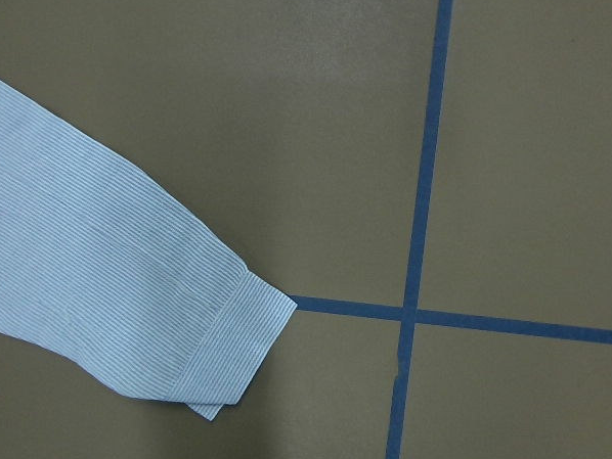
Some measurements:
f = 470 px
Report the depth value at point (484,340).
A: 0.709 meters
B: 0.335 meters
B
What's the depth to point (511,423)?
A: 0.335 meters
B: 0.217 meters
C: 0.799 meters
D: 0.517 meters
A
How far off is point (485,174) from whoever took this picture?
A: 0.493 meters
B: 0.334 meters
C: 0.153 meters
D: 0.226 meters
B
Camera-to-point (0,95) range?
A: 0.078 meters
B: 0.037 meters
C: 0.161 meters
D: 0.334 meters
D
